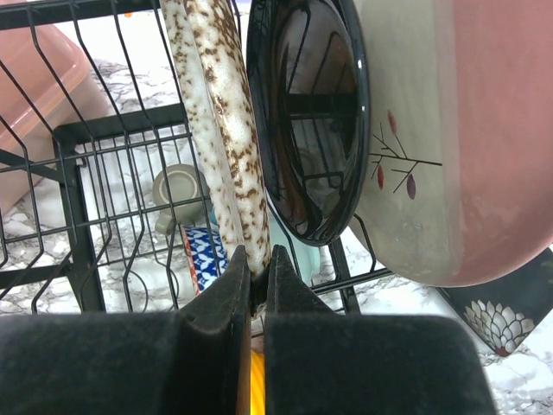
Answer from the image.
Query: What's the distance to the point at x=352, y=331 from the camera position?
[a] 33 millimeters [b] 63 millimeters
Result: a
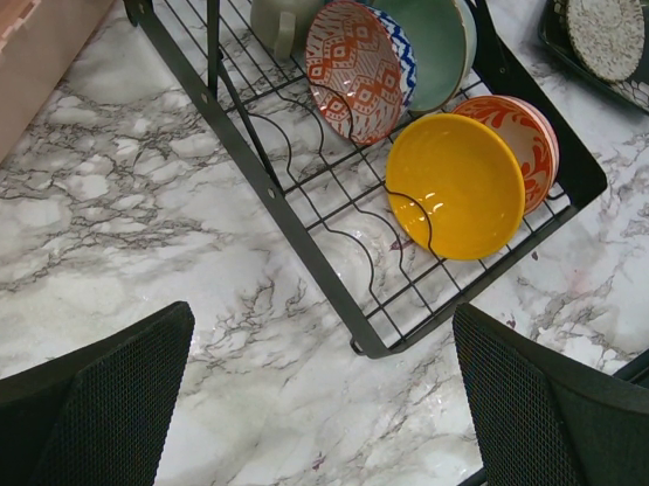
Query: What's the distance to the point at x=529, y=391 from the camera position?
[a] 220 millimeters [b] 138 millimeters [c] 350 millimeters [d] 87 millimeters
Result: d
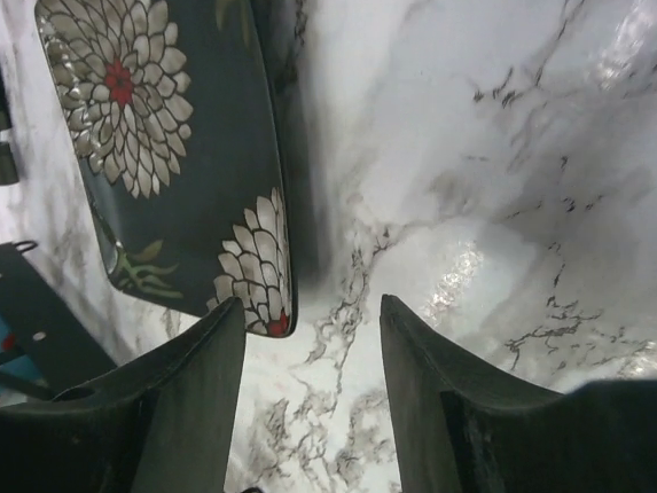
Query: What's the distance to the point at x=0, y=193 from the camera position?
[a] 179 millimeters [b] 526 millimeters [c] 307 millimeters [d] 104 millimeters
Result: b
